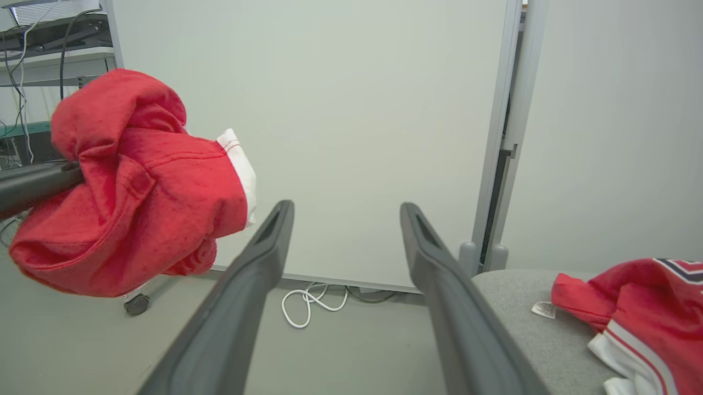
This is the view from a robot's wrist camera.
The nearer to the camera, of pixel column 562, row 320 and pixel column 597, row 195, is pixel column 562, row 320.
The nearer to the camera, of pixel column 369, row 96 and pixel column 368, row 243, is pixel column 369, row 96.
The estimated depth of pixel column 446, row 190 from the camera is sixty-eight centimetres.
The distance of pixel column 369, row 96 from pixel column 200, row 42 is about forty-five centimetres.
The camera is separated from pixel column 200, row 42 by sixty-six centimetres.
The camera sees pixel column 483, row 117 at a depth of sixty centimetres.
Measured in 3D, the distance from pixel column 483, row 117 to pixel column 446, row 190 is nineteen centimetres.
